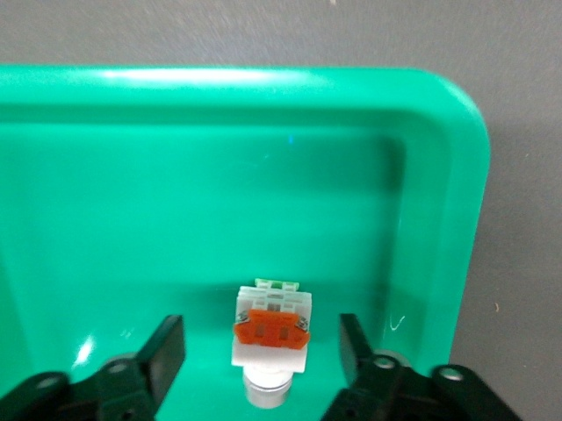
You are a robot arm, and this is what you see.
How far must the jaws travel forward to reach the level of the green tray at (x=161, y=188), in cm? 1.3 cm
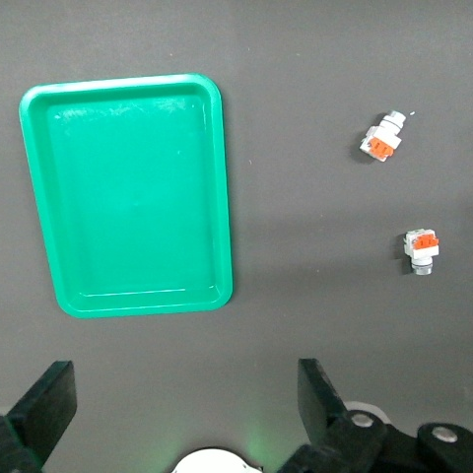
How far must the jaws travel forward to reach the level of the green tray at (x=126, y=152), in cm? 38.4 cm
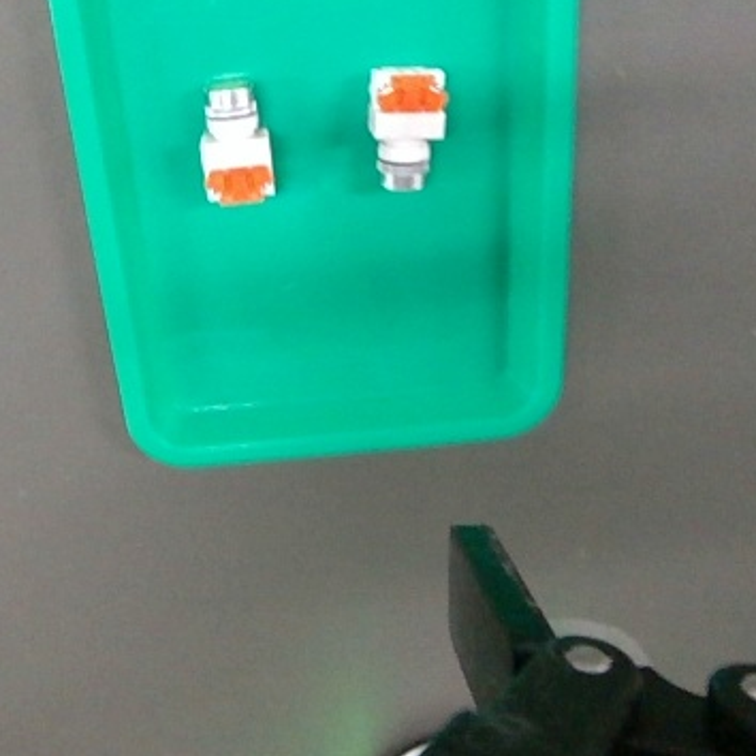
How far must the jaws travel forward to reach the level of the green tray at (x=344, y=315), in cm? 34.5 cm
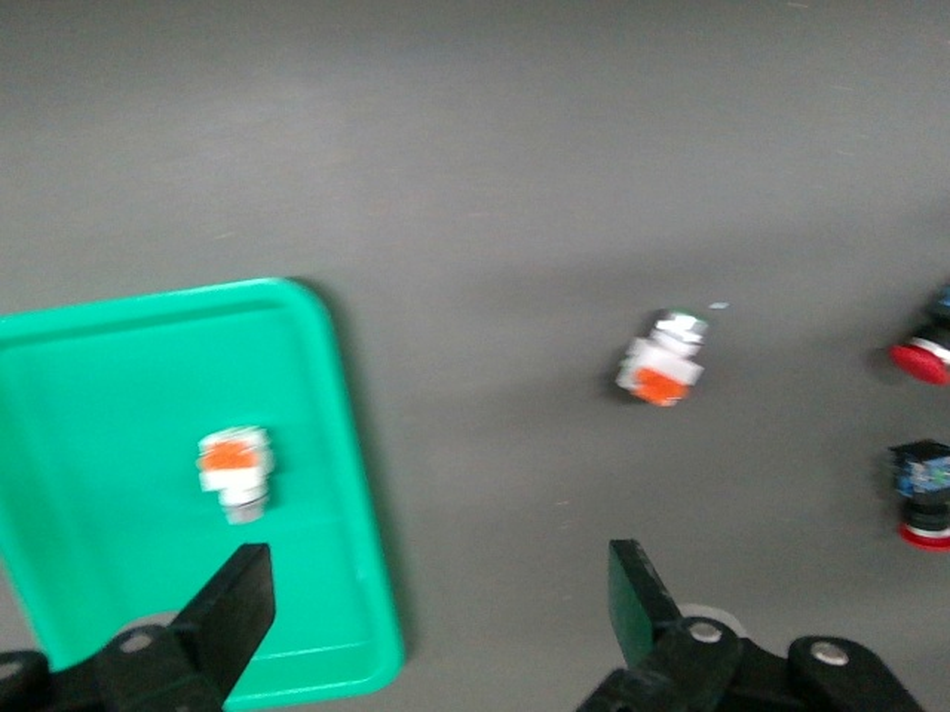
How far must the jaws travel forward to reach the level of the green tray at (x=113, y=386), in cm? 24.1 cm
